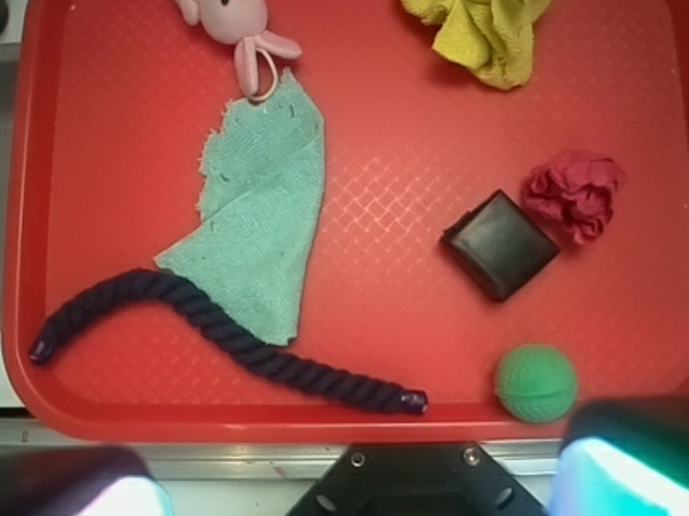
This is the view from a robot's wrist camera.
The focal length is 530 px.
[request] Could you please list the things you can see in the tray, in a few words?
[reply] Pink toy, two cloths, rope, black box, crumpled red item, green ball.
[request] How far away does the small matte black rectangular box @ [501, 243] sit from the point where this was shot? A rough figure will do.
[reply] 11 in
[request] From the camera, how far is the red plastic tray @ [400, 325]? A rough figure will do.
[reply] 11 in
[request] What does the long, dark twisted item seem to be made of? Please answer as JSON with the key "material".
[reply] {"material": "twisted fabric or yarn fibre"}
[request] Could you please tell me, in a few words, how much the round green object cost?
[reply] Sorry, the photo can't show its price.
[request] Say the depth of the pale teal terry cloth @ [254, 213]. A rough figure will do.
[reply] 11 in
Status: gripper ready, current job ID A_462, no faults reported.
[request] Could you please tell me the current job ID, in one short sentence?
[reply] The current job ID is A_462.
